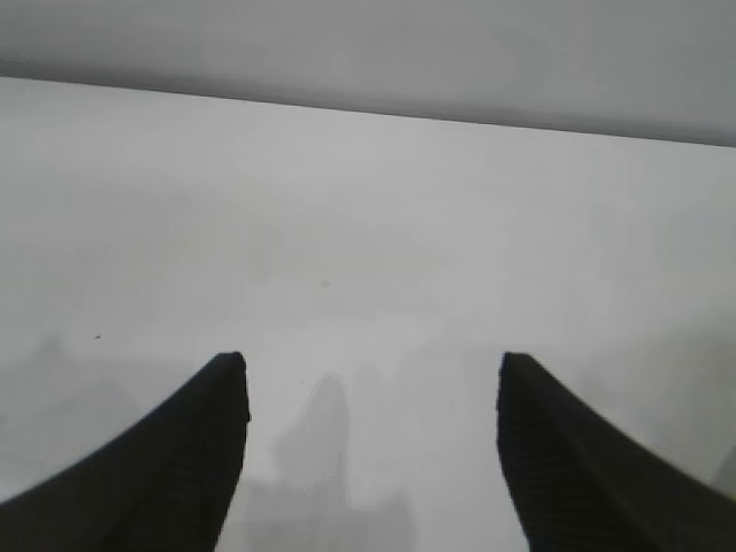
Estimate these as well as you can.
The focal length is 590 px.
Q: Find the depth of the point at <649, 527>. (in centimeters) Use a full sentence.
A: The z-distance from the camera to the point at <649, 527> is 6.6 cm.
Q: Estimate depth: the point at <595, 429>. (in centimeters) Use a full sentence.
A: Along the camera's viewing axis, the point at <595, 429> is 9.1 cm out.
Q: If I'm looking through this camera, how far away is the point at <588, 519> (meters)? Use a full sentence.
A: The distance between the lens and the point at <588, 519> is 0.080 m.
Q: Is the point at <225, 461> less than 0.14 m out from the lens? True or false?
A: true
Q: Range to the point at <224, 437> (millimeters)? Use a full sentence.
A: The z-distance from the camera to the point at <224, 437> is 106 mm.
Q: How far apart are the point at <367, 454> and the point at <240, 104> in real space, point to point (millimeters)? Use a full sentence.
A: In the real scene, the point at <367, 454> and the point at <240, 104> are separated by 171 mm, point to point.
